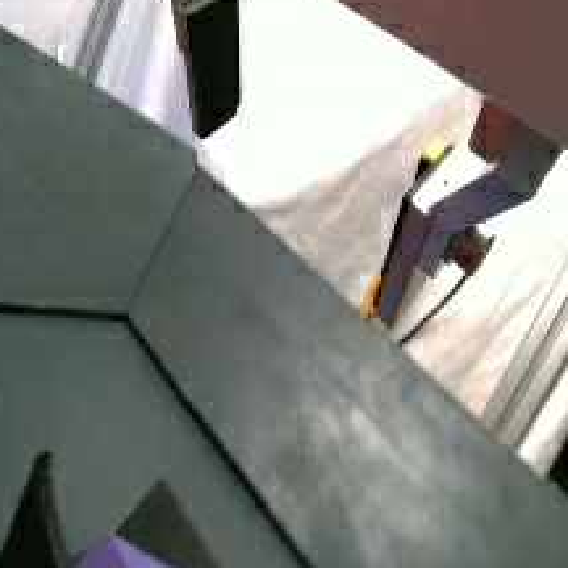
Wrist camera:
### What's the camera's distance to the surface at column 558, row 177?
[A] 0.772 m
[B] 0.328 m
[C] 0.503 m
[C]

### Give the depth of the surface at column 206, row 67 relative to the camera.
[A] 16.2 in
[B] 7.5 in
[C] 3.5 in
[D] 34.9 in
[B]

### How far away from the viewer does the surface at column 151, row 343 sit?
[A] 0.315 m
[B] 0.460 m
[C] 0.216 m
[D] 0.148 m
[B]

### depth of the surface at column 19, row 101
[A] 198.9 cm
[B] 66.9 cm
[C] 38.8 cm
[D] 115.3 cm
[C]

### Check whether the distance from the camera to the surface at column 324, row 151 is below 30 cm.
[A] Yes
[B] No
[B]

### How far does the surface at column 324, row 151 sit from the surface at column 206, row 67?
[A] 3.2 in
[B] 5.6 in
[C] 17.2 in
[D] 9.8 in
[C]

